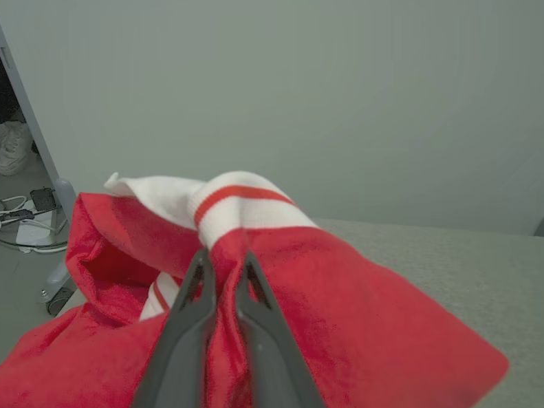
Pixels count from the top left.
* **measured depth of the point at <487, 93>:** 0.494 meters
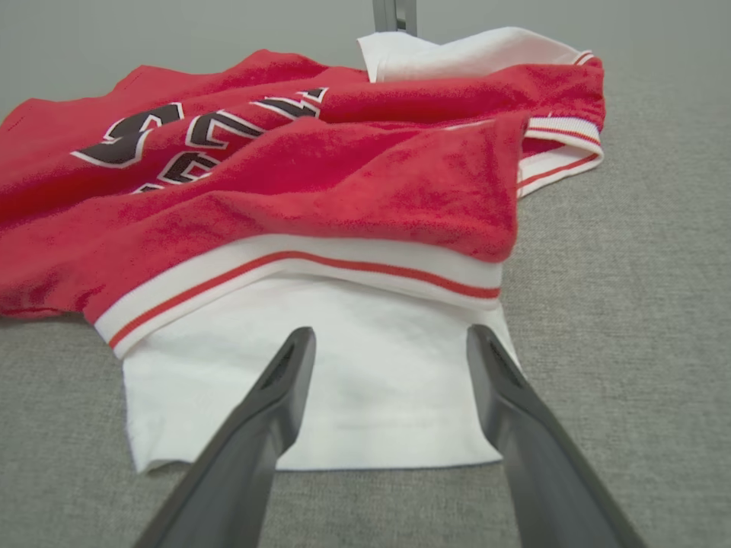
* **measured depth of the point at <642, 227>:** 0.153 meters
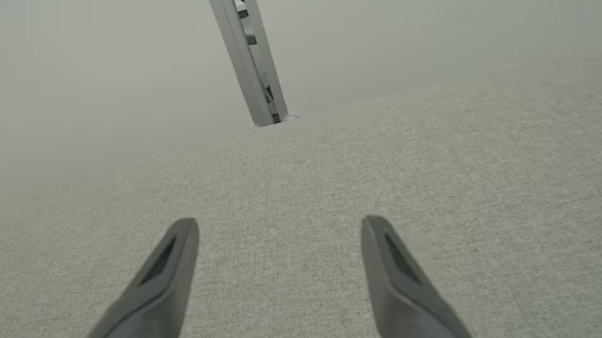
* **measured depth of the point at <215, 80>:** 0.655 meters
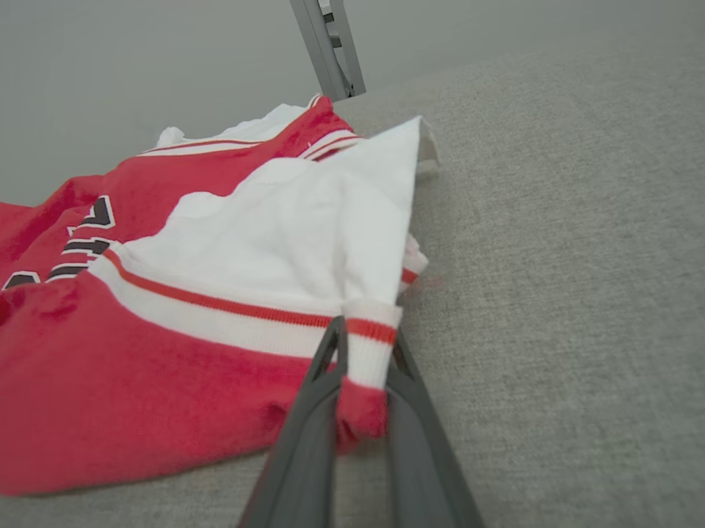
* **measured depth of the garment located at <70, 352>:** 0.125 meters
